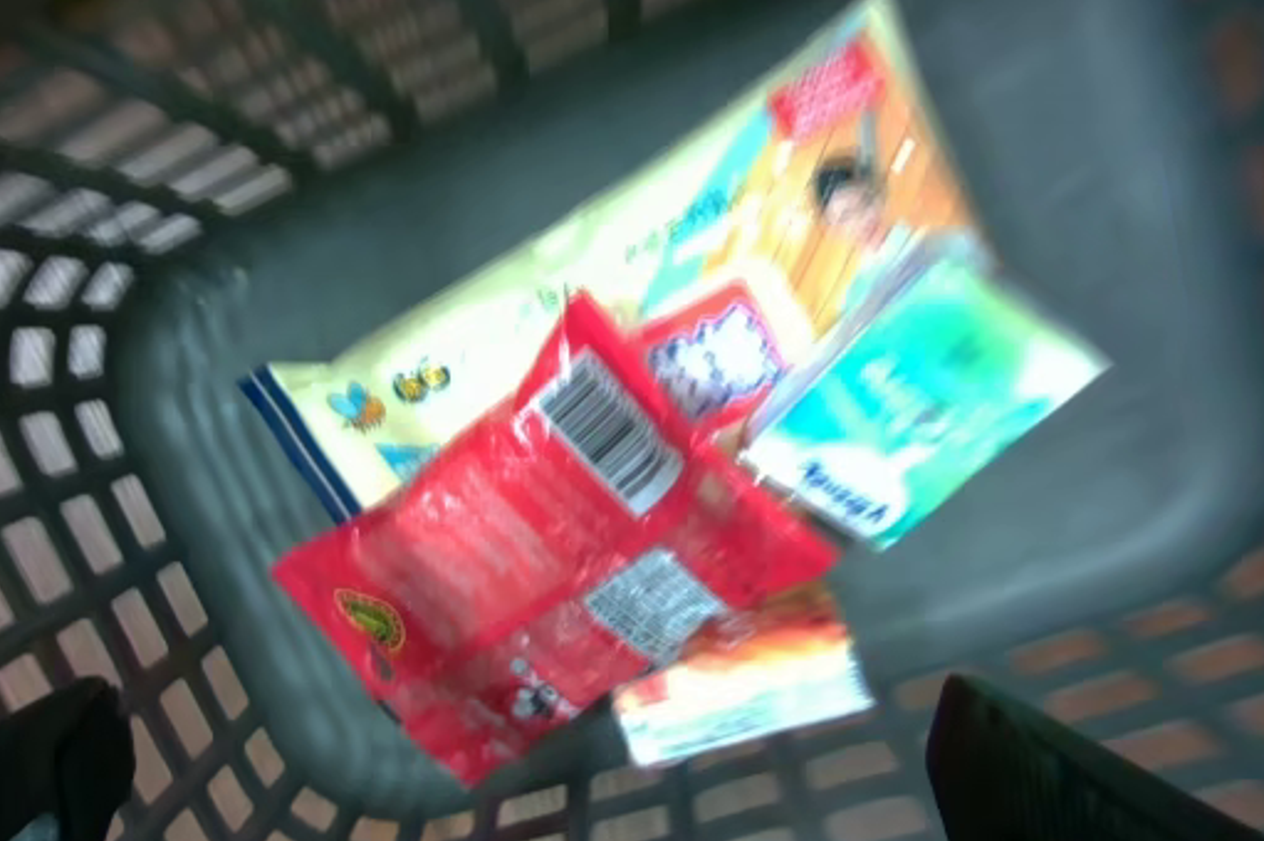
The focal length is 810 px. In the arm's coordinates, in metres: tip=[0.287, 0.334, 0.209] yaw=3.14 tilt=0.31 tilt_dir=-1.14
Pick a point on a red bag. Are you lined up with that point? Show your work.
Red bag: at (582, 533)
Where the gripper would land: (592, 474)
Error right in the image ≈ -0.002 m
Error up in the image ≈ -0.018 m
Image right, in the arm's axes = (cos(yaw), sin(yaw)) = (cos(3.14), sin(3.14)) = (-1.000, 0.002)
Image up, in the arm's axes = (-sin(yaw), cos(yaw)) = (-0.002, -1.000)
Move = error right × image right + error up × image up = -0.002 × (-1.000, 0.002) + (-0.018) × (-0.002, -1.000) = (0.002, 0.018) m
Goal = tip + move = (0.287, 0.334) + (0.002, 0.018) = (0.289, 0.352) m
Length of the move = √(0.002² + 0.018²) = 0.018 m
Lined up (within 0.02 m)? 0.018 < 0.02, so yes
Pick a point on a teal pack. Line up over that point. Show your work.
Teal pack: at (956, 372)
Where the gripper would land: (592, 474)
Error right in the image ≈ 0.093 m
Error up in the image ≈ 0.031 m
Image right, in the arm's axes = (cos(yaw), sin(yaw)) = (cos(3.14), sin(3.14)) = (-1.000, 0.002)
Image up, in the arm's axes = (-sin(yaw), cos(yaw)) = (-0.002, -1.000)
Move = error right × image right + error up × image up = 0.093 × (-1.000, 0.002) + 0.031 × (-0.002, -1.000) = (-0.093, -0.031) m
Goal = tip + move = (0.287, 0.334) + (-0.093, -0.031) = (0.194, 0.303) m
Length of the move = √((-0.093)² + (-0.031)²) = 0.098 m
Lined up already (within 0.02 m)? 0.098 ≥ 0.02, so no
